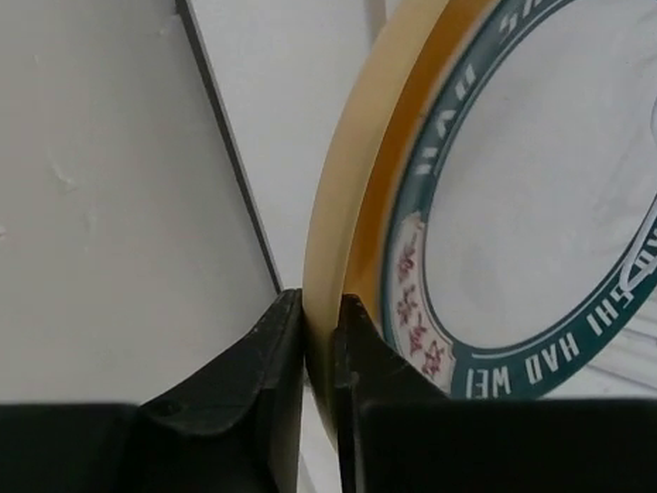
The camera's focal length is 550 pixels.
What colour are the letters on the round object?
The letters are white.
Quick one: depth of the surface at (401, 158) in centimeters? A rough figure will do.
13
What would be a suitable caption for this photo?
A robot gripper holds a round, plate-like object with a lettered band by its rim.
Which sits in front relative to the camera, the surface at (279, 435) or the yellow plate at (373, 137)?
surface at (279, 435)
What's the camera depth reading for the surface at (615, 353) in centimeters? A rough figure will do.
32
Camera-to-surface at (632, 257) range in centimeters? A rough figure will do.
23
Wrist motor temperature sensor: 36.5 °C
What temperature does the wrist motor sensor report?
The wrist motor sensor reports 36.5 °C.
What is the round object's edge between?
Its edge is between the two black gripper fingers.
